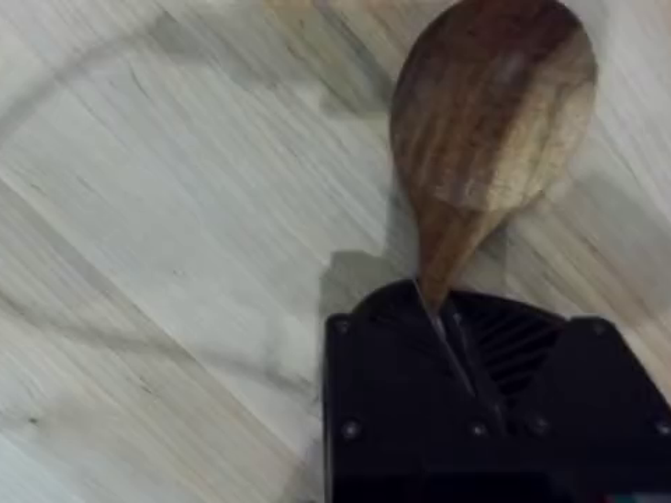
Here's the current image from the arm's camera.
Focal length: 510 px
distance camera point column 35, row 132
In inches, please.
7.5

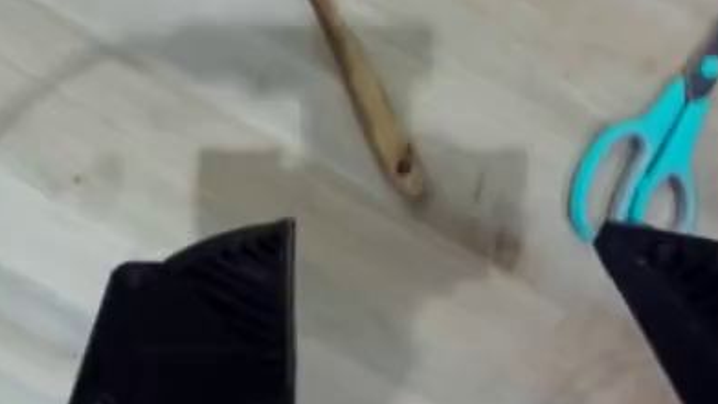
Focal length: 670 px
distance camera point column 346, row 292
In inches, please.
15.6

